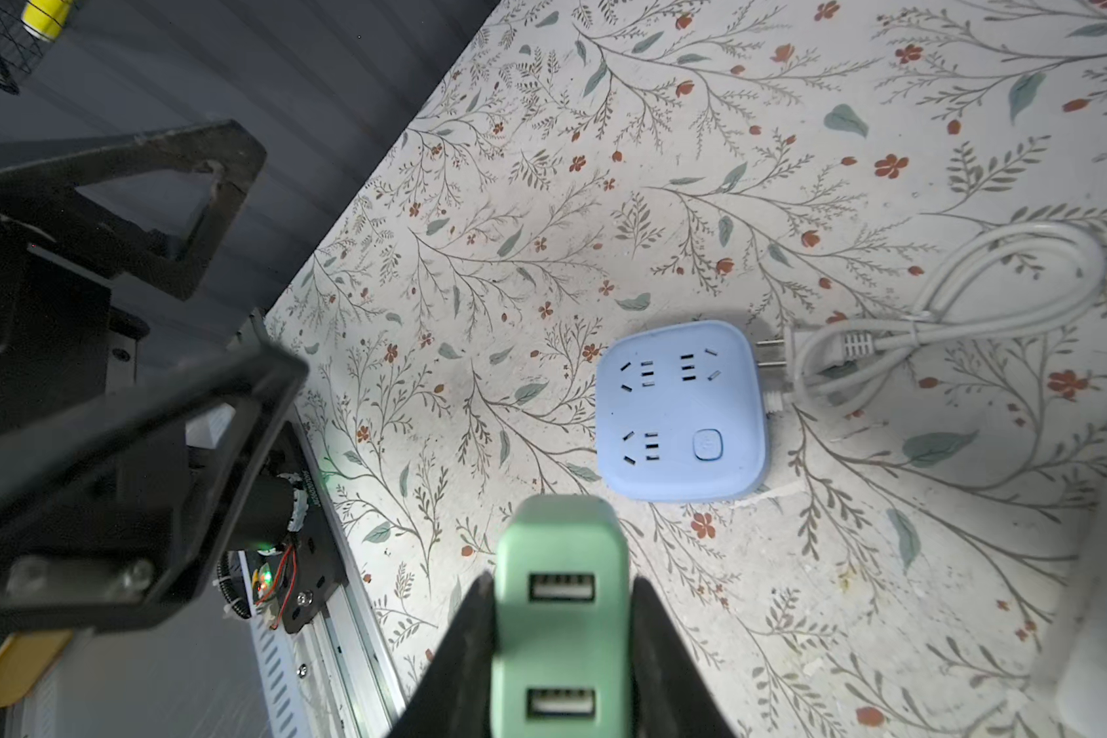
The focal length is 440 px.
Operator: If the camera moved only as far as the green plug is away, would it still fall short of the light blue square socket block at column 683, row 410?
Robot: yes
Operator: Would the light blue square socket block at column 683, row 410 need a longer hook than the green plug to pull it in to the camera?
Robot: yes
